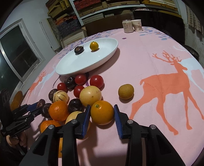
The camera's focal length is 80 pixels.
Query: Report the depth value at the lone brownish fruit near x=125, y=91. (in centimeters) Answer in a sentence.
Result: The lone brownish fruit near x=125, y=91 is at a depth of 12.4 centimeters.
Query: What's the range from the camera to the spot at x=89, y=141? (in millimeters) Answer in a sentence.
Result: The spot at x=89, y=141 lies at roughly 106 millimeters from the camera.
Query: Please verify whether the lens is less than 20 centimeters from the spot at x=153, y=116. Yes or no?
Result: yes
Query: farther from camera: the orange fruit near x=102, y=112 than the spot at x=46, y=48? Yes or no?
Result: no
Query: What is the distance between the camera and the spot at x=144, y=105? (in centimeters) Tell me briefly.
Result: The spot at x=144, y=105 is at a depth of 11.6 centimeters.
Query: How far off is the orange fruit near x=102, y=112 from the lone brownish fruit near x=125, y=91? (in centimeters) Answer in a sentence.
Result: A string stretched from the lone brownish fruit near x=125, y=91 to the orange fruit near x=102, y=112 would measure 5.2 centimeters.
